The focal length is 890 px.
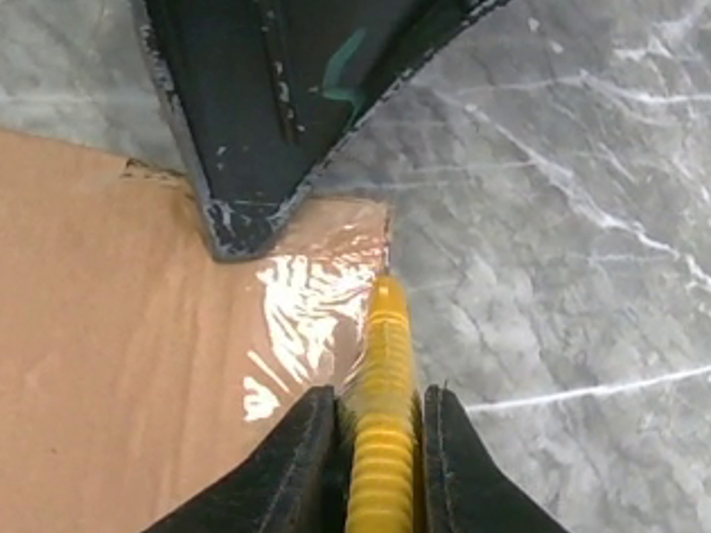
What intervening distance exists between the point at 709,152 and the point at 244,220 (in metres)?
0.19

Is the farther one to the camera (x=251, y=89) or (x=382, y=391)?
(x=251, y=89)

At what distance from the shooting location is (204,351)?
0.21m

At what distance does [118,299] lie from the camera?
206mm

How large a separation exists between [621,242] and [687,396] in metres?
0.06

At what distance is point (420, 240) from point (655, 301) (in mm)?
91

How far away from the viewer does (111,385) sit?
0.676 feet

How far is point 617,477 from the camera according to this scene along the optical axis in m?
0.31

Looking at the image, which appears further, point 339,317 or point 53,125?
point 53,125

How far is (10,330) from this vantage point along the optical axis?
20.1cm

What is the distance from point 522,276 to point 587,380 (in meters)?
0.04

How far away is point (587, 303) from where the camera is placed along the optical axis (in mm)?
302

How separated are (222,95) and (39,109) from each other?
3.81 inches

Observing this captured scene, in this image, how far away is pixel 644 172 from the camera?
1.002 feet

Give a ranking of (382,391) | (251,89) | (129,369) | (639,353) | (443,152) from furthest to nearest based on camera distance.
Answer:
(639,353) → (443,152) → (129,369) → (251,89) → (382,391)

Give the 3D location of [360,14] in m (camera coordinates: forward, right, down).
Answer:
(0.175, 0.001, -0.049)

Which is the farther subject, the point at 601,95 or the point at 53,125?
the point at 601,95

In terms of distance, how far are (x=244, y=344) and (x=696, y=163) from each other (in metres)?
0.19

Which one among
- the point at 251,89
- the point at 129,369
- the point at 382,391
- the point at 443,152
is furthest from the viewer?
the point at 443,152

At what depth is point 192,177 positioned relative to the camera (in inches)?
7.71

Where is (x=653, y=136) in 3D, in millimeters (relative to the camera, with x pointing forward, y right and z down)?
(306, 104, -45)

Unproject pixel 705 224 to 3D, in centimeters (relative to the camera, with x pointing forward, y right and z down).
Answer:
(31.2, 12.6, -1.5)

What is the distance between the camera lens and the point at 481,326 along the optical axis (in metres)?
0.29
